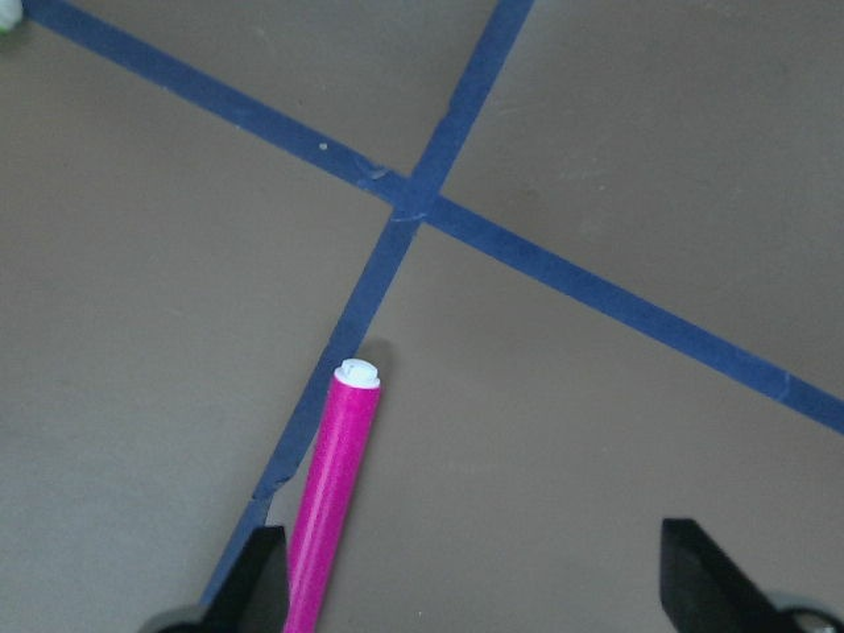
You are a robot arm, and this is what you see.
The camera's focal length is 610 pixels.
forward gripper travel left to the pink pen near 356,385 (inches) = 1.4
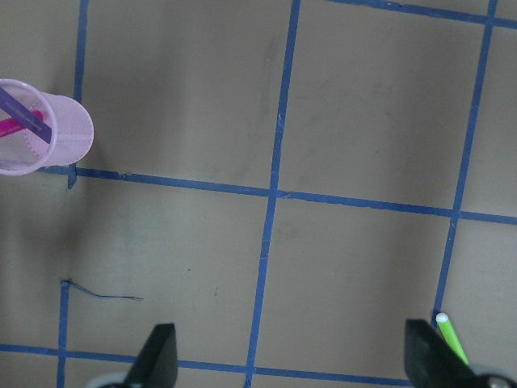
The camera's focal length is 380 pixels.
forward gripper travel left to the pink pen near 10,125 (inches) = 8.4
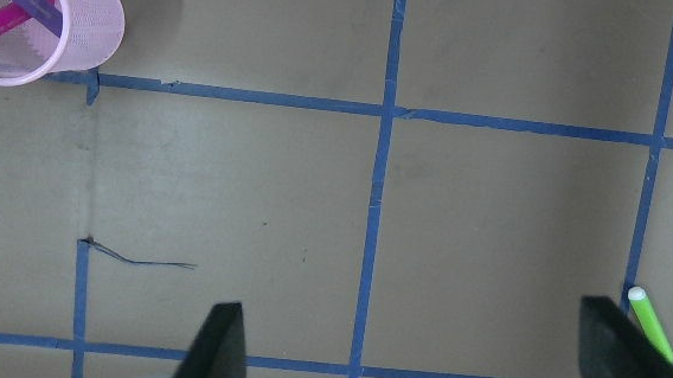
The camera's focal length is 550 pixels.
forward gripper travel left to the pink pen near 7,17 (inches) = 8.7
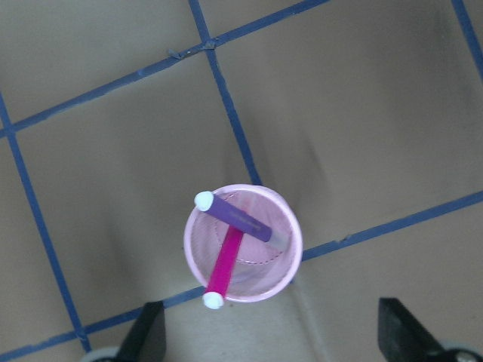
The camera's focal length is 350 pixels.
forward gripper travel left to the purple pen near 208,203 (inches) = 3.5
